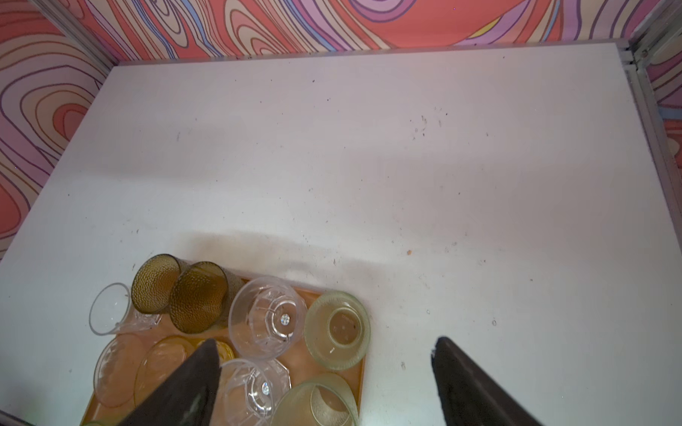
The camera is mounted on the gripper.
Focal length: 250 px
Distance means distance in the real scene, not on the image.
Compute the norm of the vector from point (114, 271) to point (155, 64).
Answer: ~0.523 metres
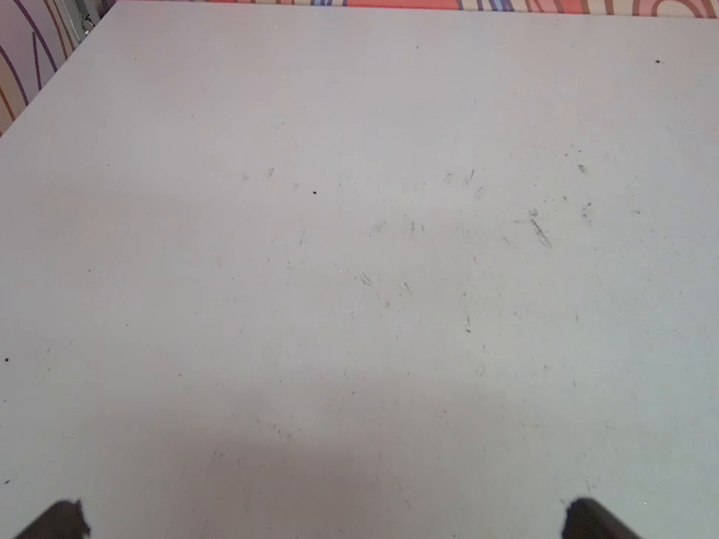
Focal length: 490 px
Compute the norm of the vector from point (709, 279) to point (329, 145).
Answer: ~0.188 metres
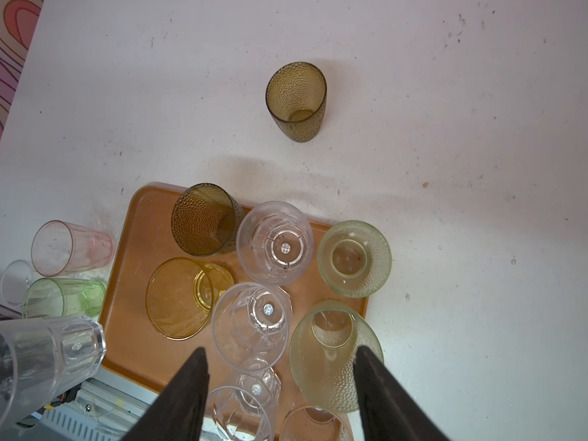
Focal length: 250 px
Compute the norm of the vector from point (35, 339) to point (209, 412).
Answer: ~0.222 metres
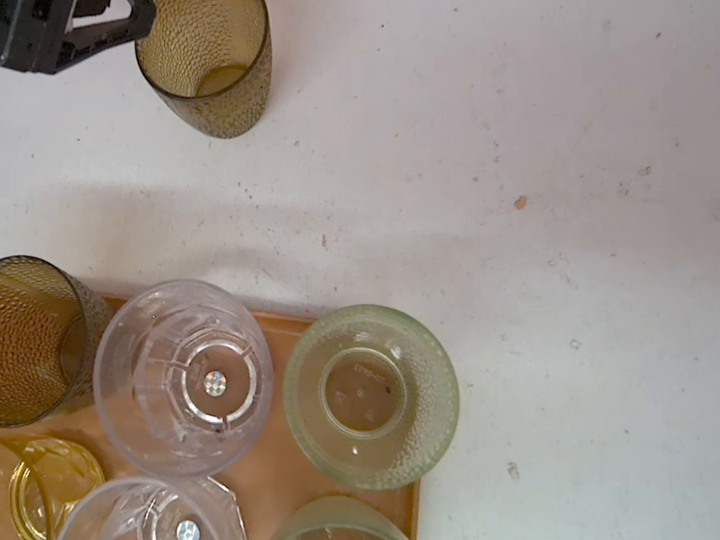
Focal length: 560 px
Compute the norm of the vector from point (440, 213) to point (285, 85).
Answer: ~0.123 metres
